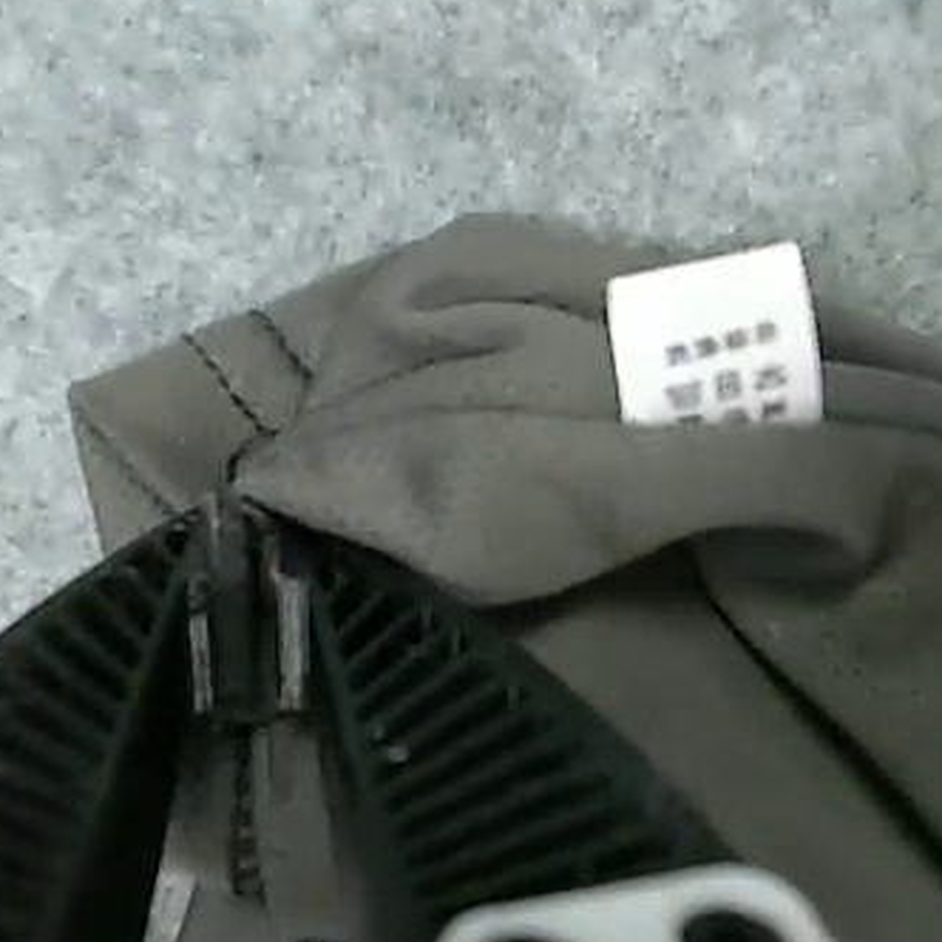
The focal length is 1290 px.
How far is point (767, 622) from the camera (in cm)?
12.3
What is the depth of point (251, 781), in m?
0.128
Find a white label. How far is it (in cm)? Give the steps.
Pixel: (719, 339)
Edge pixels: (613, 355), (816, 329)
Apparent size = sqrt((816 - 613)^2 + (355 - 329)^2) = 205 px
Actual size: about 1.8 cm
Distance = focal length * actual size / apparent size = 1290 * 1.8 / 205 = 11.3 cm
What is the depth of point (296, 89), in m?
0.128
